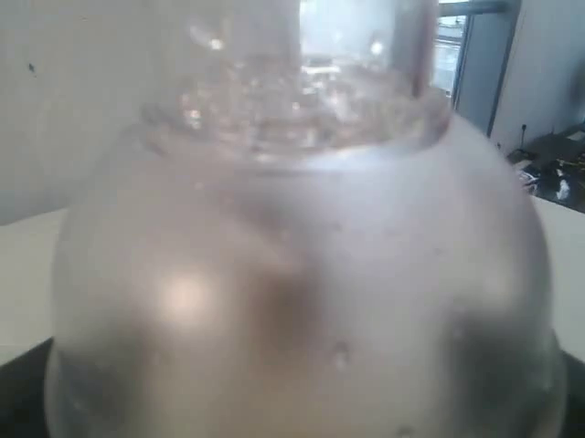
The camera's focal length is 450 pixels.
* **the surface at x=148, y=74 depth estimate:** 59.7 cm
* **Euclidean the surface at x=28, y=234–the surface at x=473, y=29:** 222.8 cm
* **the surface at x=473, y=29 camera depth:** 219.4 cm
* **camera-to-surface at x=28, y=234 distance:** 50.5 cm
* **distance camera to the surface at x=513, y=119:** 239.8 cm
* **distance from camera to the surface at x=117, y=57:** 56.3 cm
* **the surface at x=26, y=308 depth from viewpoint:** 39.2 cm
* **the surface at x=457, y=85 camera range:** 231.8 cm
